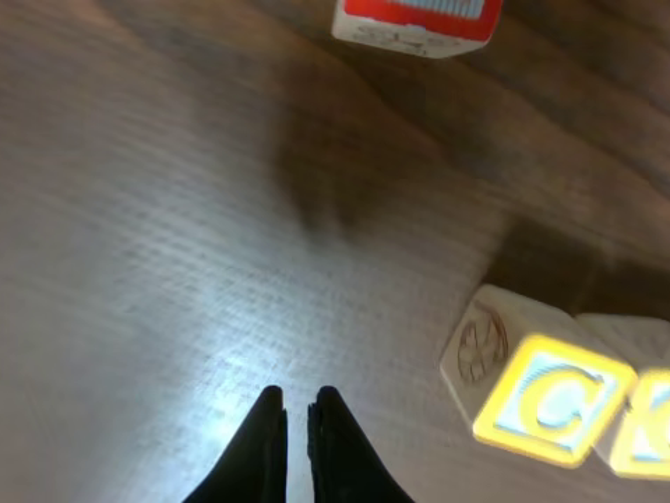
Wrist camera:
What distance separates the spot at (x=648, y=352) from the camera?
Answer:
4.7 inches.
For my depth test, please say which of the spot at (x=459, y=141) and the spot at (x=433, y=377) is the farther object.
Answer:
The spot at (x=433, y=377).
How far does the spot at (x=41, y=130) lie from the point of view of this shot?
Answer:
4.4 inches.
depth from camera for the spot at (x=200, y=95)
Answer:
4.5 inches.
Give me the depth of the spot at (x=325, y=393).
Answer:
3.5 inches.
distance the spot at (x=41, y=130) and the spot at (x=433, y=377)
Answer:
5.2 inches.
